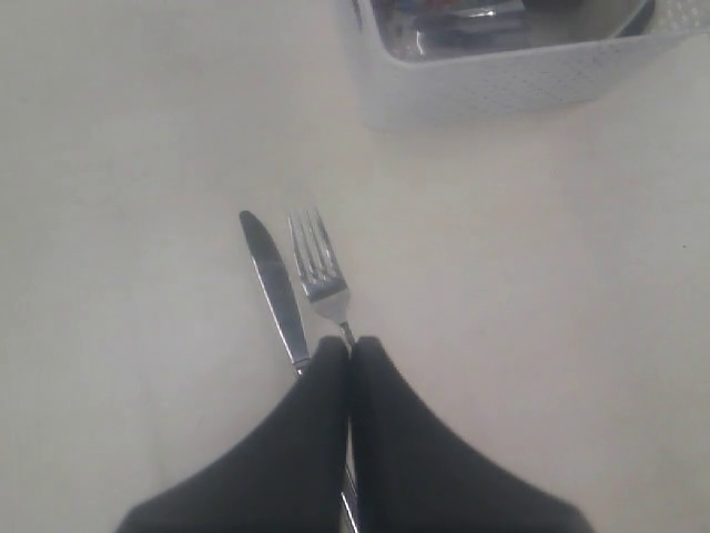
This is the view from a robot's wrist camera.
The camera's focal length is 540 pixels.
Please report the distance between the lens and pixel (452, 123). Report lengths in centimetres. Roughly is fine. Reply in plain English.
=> From where the picture was taken, pixel (452, 123) is about 38cm away.
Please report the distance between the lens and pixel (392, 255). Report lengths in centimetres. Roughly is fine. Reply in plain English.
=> The range from the camera to pixel (392, 255) is 35cm.
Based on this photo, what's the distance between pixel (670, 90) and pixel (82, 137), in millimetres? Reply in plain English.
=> The distance separating pixel (670, 90) and pixel (82, 137) is roughly 420mm.
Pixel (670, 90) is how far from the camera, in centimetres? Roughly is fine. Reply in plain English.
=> The estimated depth of pixel (670, 90) from the camera is 42cm.
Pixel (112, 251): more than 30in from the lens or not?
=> No.
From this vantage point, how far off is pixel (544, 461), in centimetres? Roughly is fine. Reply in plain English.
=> Looking through the camera, pixel (544, 461) is about 33cm away.
